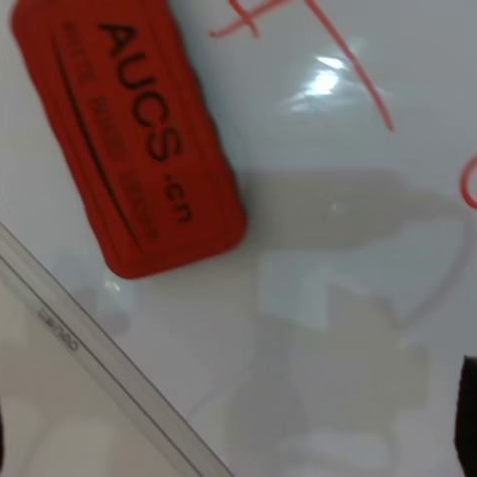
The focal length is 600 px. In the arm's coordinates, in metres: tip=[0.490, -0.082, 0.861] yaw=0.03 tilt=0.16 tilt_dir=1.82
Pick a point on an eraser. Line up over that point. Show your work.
Eraser: at (130, 134)
Spot straight below the gripper: (229, 254)
Error right in the image ≈ -0.037 m
Error up in the image ≈ 0.045 m
Image right, in the arm's axes = (cos(yaw), sin(yaw)) = (cos(0.03), sin(0.03)) = (1.000, 0.030)
Image up, in the arm's axes = (-sin(yaw), cos(yaw)) = (-0.030, 1.000)
Move = error right × image right + error up × image up = -0.037 × (1.000, 0.030) + 0.045 × (-0.030, 1.000) = (-0.038, 0.044) m
New position = tip + move = (0.490, -0.082) + (-0.038, 0.044) = (0.452, -0.038) m
Length of the move = √((-0.038)² + 0.044²) = 0.058 m
Lined up before the move (within 0.02 m)? 0.058 ≥ 0.02, so no
